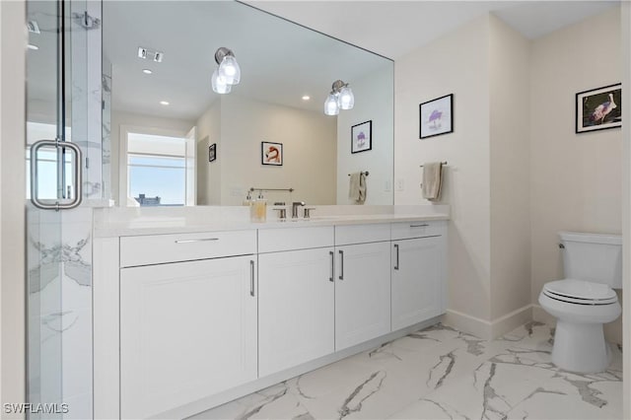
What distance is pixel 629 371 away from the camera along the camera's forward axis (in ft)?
1.58

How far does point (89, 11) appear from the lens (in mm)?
1411

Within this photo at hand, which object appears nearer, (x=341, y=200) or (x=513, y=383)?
(x=513, y=383)

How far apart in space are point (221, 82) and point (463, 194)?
6.32 ft

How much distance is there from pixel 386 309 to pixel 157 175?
5.45ft

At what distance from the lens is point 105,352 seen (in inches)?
48.1

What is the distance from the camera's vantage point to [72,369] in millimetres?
1206

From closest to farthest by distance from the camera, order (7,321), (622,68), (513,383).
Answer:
(7,321)
(622,68)
(513,383)

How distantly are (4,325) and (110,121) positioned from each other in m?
1.66

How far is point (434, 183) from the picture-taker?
2521 mm

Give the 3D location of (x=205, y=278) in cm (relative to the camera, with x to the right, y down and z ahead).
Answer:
(-50, 31, 143)

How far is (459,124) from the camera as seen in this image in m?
2.45

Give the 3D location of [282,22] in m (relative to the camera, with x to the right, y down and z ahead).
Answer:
(-0.24, -1.35, 2.26)

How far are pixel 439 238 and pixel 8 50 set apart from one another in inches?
101

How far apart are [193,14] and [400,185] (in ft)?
6.72

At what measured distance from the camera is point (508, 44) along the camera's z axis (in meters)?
2.42

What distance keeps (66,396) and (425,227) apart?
222cm

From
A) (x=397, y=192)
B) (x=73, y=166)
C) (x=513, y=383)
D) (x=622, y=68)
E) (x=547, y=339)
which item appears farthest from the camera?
(x=397, y=192)

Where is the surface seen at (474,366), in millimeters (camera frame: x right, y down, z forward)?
(953, 935, 1881)

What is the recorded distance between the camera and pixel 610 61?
2.21m

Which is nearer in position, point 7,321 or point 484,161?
point 7,321

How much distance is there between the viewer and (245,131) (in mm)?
2137

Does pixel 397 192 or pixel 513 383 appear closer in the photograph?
pixel 513 383
